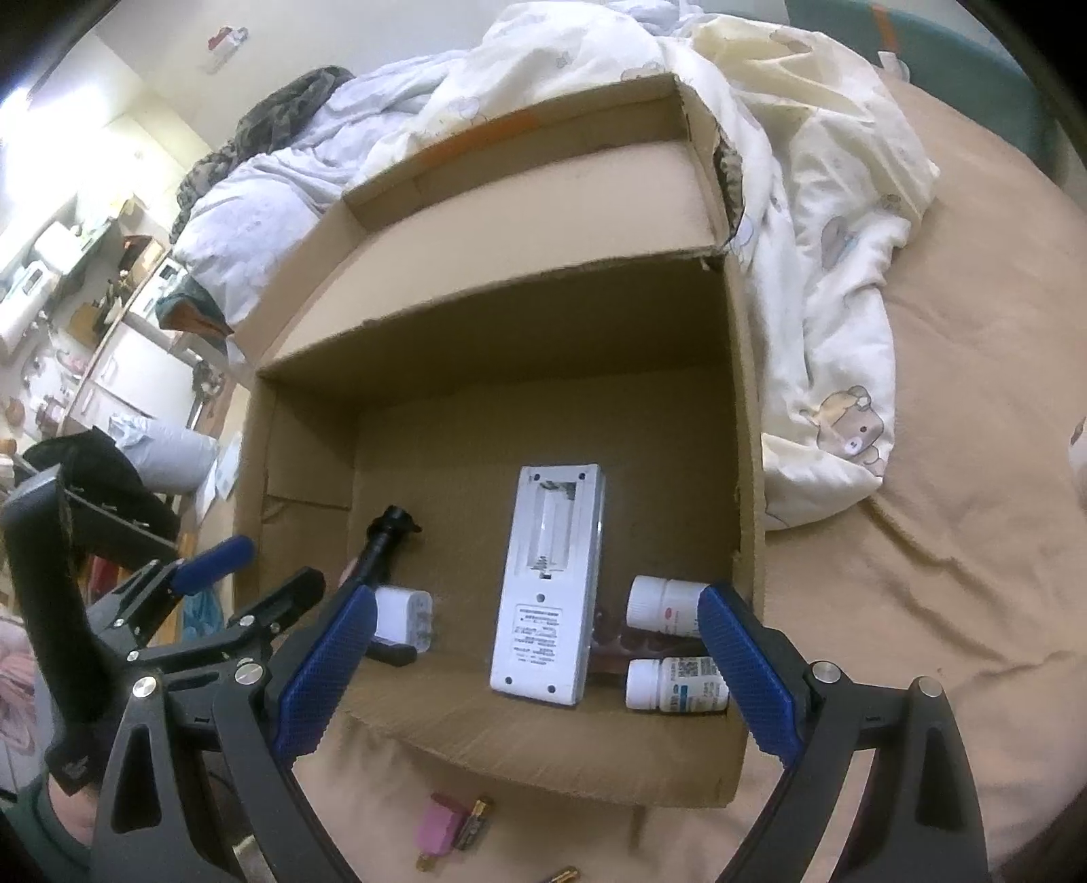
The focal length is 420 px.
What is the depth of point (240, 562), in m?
0.197
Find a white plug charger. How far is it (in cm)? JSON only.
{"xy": [403, 617], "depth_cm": 23.7}
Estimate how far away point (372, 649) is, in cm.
22.3
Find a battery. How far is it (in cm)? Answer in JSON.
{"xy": [475, 824], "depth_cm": 18.2}
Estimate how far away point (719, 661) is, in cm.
9.4
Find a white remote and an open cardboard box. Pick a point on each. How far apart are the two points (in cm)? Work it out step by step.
White remote: at (550, 583), depth ≈ 19.7 cm
Open cardboard box: at (515, 326), depth ≈ 17.6 cm
Gap in the image plane ≈ 11.9 cm
Depth gap = 19.7 - 17.6 = 2.1 cm
Straight-line distance = sqrt(gap in the image plane^2 + depth gap^2) = sqrt(11.9^2 + 2.1^2) = 12.1 cm
